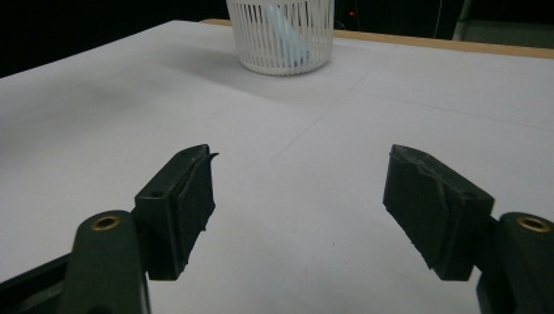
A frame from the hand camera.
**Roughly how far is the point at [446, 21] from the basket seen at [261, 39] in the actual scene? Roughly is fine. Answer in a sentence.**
The straight-line distance between the point at [446, 21] and the basket seen at [261, 39] is 1454mm.

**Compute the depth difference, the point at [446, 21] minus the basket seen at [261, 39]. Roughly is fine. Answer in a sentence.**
From the viewpoint, the point at [446, 21] is farther than the basket seen at [261, 39] by approximately 1059mm.

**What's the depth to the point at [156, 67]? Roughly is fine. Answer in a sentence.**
The range from the camera to the point at [156, 67] is 417mm.

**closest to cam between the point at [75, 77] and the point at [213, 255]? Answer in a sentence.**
Between the point at [213, 255] and the point at [75, 77], the nearer to the camera turns out to be the point at [213, 255].

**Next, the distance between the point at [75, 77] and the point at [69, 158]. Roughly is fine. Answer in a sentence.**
The direct distance between the point at [75, 77] and the point at [69, 158] works out to 227mm.

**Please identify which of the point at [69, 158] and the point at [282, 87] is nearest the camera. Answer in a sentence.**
In this photo, of the point at [69, 158] and the point at [282, 87], the one closer to the camera is the point at [69, 158].

